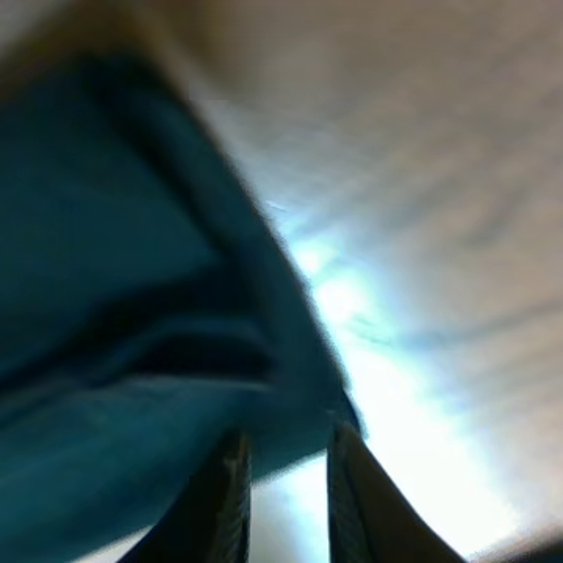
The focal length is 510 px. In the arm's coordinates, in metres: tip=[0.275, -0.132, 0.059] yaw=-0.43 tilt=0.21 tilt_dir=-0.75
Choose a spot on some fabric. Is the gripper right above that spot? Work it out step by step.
Fabric: pixel (50, 322)
Going straight down, the gripper lands at: (240, 288)
Offset right in the image ≈ -0.055 m
Offset up in the image ≈ -0.004 m
Image right, in the arm's axes = (cos(yaw), sin(yaw)) = (cos(-0.43), sin(-0.43)) = (0.909, -0.417)
Image up, in the arm's axes = (-sin(yaw), cos(yaw)) = (0.417, 0.909)
Move = offset right × image right + offset up × image up = -0.055 × (0.909, -0.417) + (-0.004) × (0.417, 0.909) = (-0.052, 0.019) m
Goal = tip + move = (0.275, -0.132) + (-0.052, 0.019) = (0.223, -0.113) m
Distance to move = √((-0.052)² + 0.019²) = 0.055 m
Lined up (within 0.02 m)? 0.055 ≥ 0.02, so no
